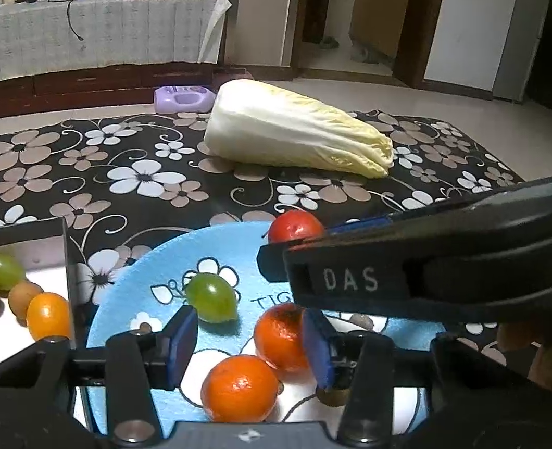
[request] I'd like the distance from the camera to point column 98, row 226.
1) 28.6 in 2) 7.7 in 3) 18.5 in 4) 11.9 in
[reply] 4
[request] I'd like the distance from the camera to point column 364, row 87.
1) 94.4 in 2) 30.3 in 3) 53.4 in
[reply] 1
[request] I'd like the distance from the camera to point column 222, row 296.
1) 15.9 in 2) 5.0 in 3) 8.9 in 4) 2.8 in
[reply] 3
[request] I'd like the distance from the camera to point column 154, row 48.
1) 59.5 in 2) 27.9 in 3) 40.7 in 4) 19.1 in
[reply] 1
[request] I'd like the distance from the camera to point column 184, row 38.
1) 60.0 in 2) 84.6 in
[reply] 1
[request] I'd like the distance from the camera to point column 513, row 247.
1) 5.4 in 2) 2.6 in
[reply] 2
